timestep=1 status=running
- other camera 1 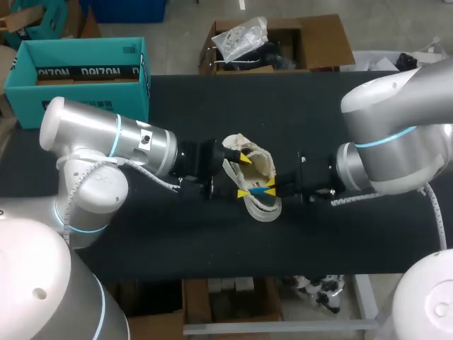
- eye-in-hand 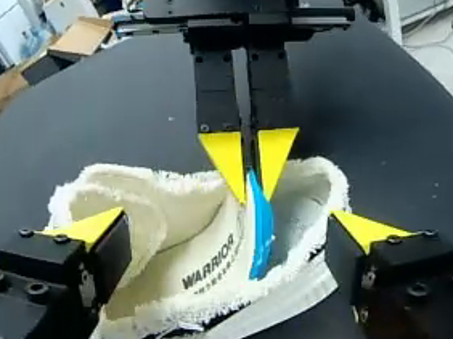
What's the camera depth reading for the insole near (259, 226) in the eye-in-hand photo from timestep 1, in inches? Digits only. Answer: 6.2
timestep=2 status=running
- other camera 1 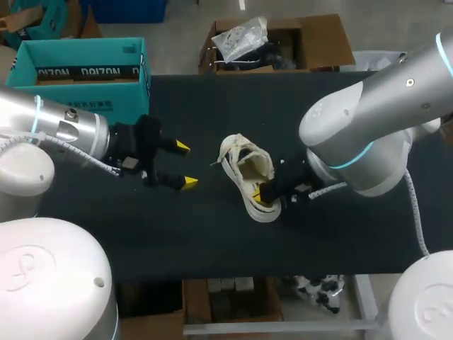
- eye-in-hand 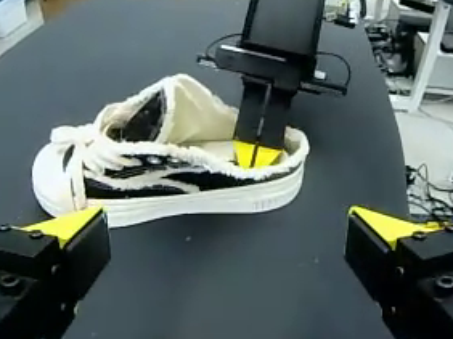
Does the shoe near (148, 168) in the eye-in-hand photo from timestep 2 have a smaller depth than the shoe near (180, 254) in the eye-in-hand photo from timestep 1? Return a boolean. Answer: False
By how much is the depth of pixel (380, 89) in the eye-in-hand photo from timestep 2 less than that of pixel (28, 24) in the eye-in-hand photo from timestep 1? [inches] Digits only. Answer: 124.1
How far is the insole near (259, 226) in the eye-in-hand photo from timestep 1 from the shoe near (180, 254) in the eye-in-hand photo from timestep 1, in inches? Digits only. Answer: 2.2
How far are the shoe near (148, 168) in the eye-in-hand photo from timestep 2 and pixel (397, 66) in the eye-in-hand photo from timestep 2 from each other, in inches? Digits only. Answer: 71.8
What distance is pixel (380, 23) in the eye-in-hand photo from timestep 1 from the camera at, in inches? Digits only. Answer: 58.5
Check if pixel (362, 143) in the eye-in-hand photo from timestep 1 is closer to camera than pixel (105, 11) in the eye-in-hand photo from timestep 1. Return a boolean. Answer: True
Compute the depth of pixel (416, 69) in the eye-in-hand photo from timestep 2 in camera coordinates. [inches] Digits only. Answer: 61.7
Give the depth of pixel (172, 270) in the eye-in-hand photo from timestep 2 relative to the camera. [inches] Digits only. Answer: 10.8
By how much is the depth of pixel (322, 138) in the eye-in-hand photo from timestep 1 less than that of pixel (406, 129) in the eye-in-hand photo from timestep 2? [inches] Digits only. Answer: 48.0
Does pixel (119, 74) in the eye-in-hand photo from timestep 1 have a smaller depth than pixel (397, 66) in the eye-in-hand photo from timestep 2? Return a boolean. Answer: True
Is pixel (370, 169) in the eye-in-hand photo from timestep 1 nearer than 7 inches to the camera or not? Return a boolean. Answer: False
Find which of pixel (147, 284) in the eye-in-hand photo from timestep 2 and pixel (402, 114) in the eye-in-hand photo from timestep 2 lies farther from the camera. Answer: pixel (402, 114) in the eye-in-hand photo from timestep 2
